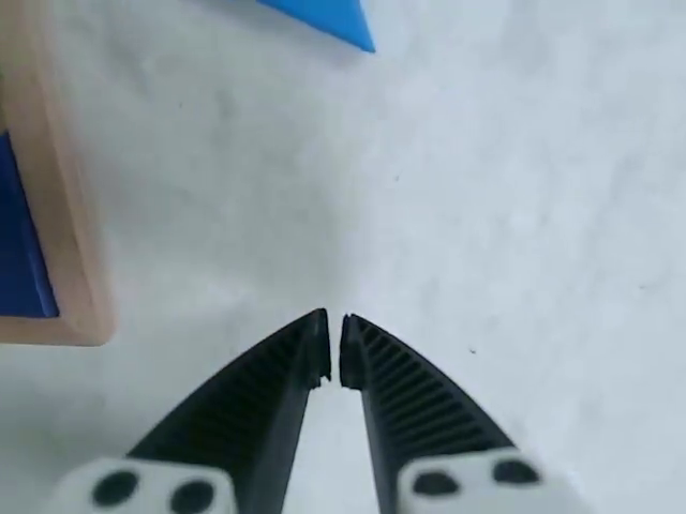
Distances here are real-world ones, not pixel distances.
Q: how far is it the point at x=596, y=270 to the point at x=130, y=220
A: Around 0.123 metres, point to point.
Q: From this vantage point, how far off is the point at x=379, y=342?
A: It's roughly 0.115 metres from the lens.
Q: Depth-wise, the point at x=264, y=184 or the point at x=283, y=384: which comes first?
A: The point at x=283, y=384, it seems.
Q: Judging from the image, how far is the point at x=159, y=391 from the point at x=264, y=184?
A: Straight line: 0.077 metres.
